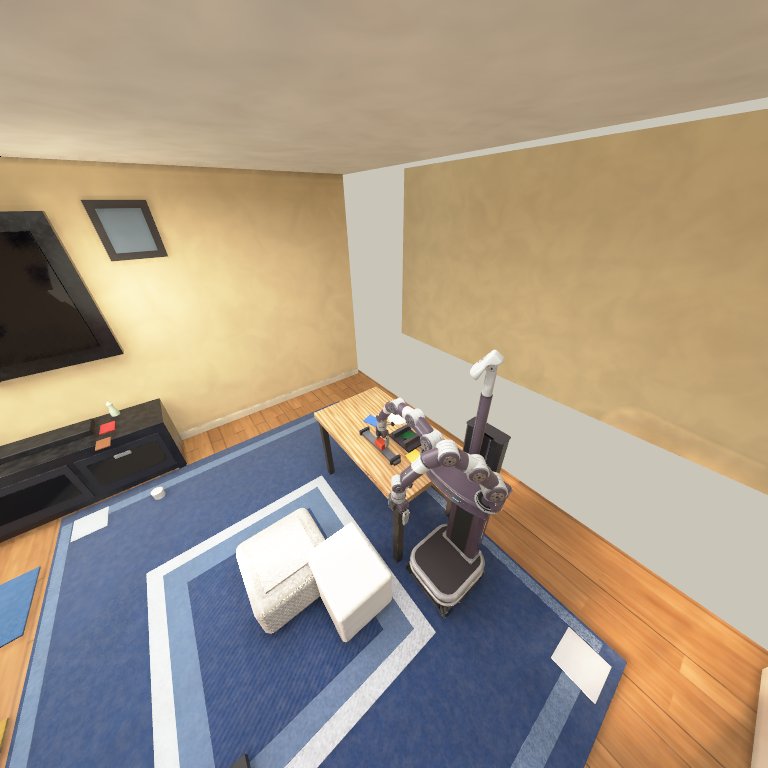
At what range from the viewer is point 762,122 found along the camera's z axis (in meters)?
2.019

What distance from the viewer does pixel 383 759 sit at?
1393 millimetres

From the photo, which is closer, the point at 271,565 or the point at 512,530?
the point at 271,565

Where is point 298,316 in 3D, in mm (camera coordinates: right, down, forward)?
(-1134, -895, 3695)

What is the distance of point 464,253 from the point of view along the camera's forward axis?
4.281m

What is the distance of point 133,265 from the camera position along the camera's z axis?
2.540m

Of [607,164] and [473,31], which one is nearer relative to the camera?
[473,31]

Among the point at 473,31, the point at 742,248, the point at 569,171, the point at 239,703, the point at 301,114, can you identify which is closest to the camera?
the point at 473,31

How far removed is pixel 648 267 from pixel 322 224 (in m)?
3.507

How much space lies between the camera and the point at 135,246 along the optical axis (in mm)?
2473

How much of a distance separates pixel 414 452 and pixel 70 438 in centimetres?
303.1

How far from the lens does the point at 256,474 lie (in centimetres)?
291.2

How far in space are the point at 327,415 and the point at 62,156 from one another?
2.631 metres

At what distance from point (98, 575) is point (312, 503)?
162.1 cm

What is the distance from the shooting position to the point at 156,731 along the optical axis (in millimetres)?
1477

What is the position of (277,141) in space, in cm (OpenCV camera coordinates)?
(-63.8, -145.3, 167.0)

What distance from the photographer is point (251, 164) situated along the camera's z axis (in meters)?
2.479

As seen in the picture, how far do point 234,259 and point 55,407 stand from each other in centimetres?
217.8

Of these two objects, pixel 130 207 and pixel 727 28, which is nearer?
pixel 727 28

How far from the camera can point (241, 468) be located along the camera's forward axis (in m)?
2.983

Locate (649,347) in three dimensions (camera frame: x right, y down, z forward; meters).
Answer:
(2.798, -0.385, 2.937)

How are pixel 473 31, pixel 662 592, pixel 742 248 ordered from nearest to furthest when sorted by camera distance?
pixel 473 31 < pixel 662 592 < pixel 742 248

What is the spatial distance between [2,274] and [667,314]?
5613 millimetres
